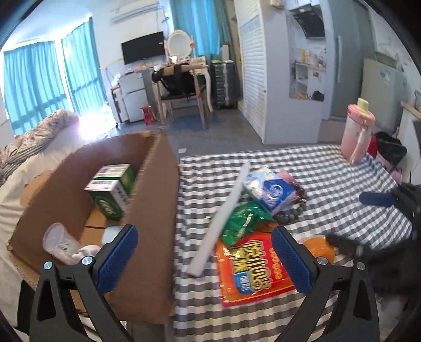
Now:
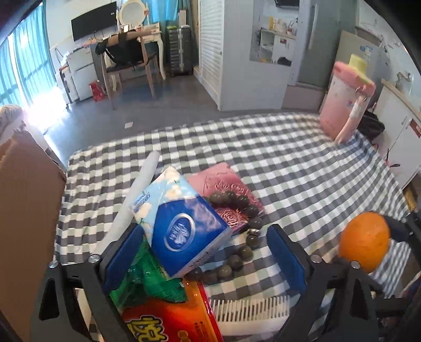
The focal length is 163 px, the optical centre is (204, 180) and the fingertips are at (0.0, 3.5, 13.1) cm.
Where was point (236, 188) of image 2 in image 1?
[292, 182]
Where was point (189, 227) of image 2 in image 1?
[280, 189]
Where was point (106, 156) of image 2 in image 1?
[214, 162]
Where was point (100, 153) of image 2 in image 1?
[208, 160]
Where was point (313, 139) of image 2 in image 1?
[334, 161]
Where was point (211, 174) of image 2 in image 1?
[279, 175]
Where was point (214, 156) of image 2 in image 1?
[279, 168]
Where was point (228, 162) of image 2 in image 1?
[287, 171]
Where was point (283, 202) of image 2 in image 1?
[316, 191]
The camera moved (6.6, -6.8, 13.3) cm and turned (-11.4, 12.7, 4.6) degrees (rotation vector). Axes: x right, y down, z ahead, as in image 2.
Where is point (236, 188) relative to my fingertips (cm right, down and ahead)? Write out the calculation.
In image 1: (292, 182)
Lens distortion: large, but it has little effect on this depth
Without the rotation = (292, 182) rotated by (11.4, -12.7, -4.6) degrees = (250, 145)
Parallax in y = 145 − 188 = -43 px
Pixels from centre = 145 − 180 = -35 px
Depth = (focal length × move down − pixels from centre × move ahead) ÷ parallax = (163 × (-6.8) − (-35) × 13.3) ÷ (-43) = (-1108.4 − (-465.5)) ÷ (-43) = -642.9 ÷ (-43) = 15.0 cm
Right of the camera = (x − centre x) × depth ÷ focal length = (236 − 204) × 15.0 ÷ 163 = 2.9 cm
Down from the camera = (y − centre y) × depth ÷ focal length = (188 − 180) × 15.0 ÷ 163 = 0.7 cm
From the fingertips = (right, down, depth) − fingertips = (2.9, 0.7, 15.0) − (0.0, 3.5, 13.1) = (2.9, -2.8, 1.9) cm
Between the fingers? no
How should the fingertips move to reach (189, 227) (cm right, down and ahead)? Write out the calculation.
In image 1: (280, 189)
Lens distortion: small
Without the rotation = (280, 189) rotated by (11.4, -12.7, -4.6) degrees = (239, 152)
Parallax in y = 152 − 227 = -75 px
Pixels from centre = 152 − 180 = -28 px
Depth = (focal length × move down − pixels from centre × move ahead) ÷ parallax = (163 × (-6.8) − (-28) × 13.3) ÷ (-75) = (-1108.4 − (-372.4)) ÷ (-75) = -736 ÷ (-75) = 9.8 cm
Right of the camera = (x − centre x) × depth ÷ focal length = (189 − 204) × 9.8 ÷ 163 = -0.9 cm
Down from the camera = (y − centre y) × depth ÷ focal length = (227 − 180) × 9.8 ÷ 163 = 2.8 cm
From the fingertips = (right, down, depth) − fingertips = (-0.9, 2.8, 9.8) − (0.0, 3.5, 13.1) = (-0.9, -0.7, -3.3) cm
Between the fingers? maybe
